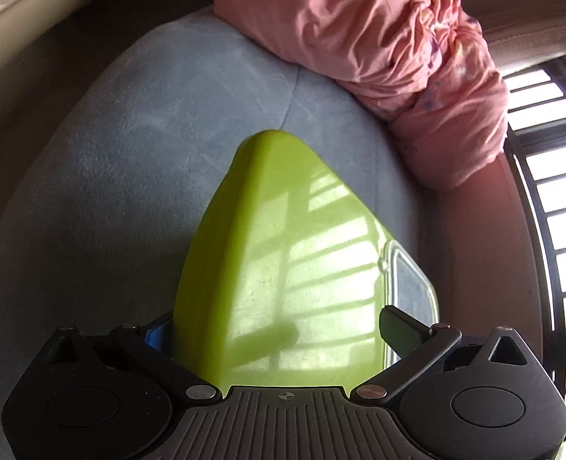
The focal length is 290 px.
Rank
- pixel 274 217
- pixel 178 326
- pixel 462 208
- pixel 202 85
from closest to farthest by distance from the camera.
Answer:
pixel 178 326
pixel 274 217
pixel 202 85
pixel 462 208

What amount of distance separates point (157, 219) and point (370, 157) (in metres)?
0.524

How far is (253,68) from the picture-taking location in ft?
1.285

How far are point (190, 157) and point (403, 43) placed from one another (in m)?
0.367

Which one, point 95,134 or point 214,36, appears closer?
point 95,134

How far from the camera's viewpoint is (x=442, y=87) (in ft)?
1.814

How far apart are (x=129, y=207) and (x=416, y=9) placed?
50.7 cm

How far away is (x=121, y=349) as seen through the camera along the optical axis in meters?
0.077

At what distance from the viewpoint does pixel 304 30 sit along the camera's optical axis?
1.192 ft

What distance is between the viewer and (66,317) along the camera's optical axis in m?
0.162

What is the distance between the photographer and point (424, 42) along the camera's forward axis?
37.1 centimetres

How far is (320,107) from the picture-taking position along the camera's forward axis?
0.524m

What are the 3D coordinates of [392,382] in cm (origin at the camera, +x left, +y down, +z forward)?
(-2.9, 4.0, 6.5)

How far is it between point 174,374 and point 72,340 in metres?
0.041

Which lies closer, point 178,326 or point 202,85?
point 178,326

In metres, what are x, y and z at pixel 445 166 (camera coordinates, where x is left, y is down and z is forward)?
(-0.445, -0.178, 0.687)

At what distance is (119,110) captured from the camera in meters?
0.226

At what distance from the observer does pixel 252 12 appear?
0.347 meters

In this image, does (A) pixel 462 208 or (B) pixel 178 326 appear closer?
(B) pixel 178 326

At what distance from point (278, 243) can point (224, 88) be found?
27.5cm

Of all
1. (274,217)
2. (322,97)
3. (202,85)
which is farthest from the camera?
(322,97)

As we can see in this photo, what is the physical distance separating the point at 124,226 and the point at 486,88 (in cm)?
79.7

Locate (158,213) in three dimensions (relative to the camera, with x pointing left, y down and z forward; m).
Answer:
(0.112, -0.015, 0.241)
